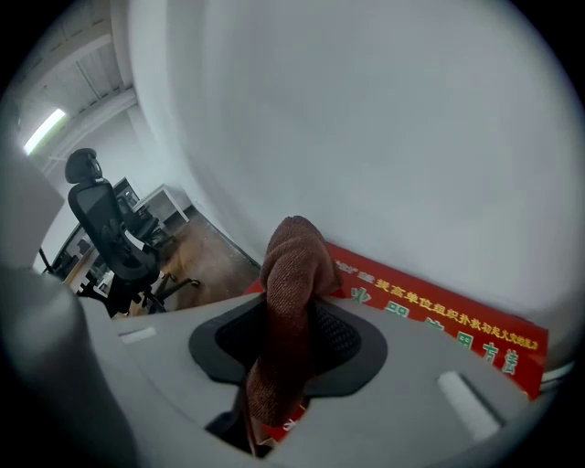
depth reading for the spot at pixel (280, 304) (inches) = 3
measured depth of the spot at pixel (188, 275) (inches) = 40
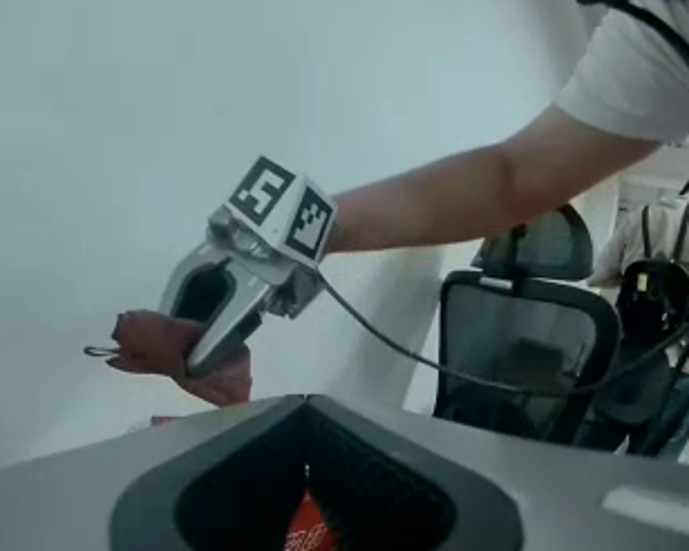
depth reading for the spot at pixel (171, 131) (inches) = 14
measured depth of the spot at pixel (253, 193) (inches) = 11
